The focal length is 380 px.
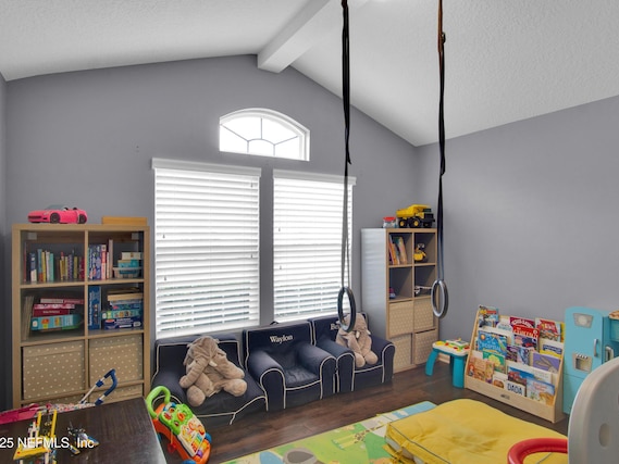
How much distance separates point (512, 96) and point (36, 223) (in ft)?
12.6

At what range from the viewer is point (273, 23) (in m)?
2.96

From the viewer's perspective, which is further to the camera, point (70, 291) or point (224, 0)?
point (70, 291)

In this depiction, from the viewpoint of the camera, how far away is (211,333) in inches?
139

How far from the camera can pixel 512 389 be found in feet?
10.7

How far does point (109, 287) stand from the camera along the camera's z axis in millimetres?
3004

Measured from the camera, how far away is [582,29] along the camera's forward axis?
2.42 m

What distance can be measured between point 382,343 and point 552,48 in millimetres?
2904

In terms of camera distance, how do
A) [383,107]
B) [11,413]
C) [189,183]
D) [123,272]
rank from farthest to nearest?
[383,107] > [189,183] > [123,272] > [11,413]

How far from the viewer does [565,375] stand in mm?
3019

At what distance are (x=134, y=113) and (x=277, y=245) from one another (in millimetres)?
1745

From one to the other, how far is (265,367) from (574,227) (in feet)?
9.63

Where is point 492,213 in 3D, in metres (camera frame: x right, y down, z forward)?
(1.94, -0.19, 3.91)

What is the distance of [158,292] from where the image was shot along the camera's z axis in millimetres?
3320

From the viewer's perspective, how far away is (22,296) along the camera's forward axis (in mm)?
2601

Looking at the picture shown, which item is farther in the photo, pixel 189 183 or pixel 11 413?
pixel 189 183

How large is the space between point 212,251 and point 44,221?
1359 mm

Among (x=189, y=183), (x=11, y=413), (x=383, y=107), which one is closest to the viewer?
(x=11, y=413)

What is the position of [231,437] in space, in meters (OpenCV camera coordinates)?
(-0.58, 1.52, 2.79)

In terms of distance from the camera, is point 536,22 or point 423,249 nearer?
point 536,22

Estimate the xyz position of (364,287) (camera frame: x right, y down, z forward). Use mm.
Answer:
(649, 647, 4351)

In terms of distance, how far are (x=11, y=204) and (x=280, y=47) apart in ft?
7.79

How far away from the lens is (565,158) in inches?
129
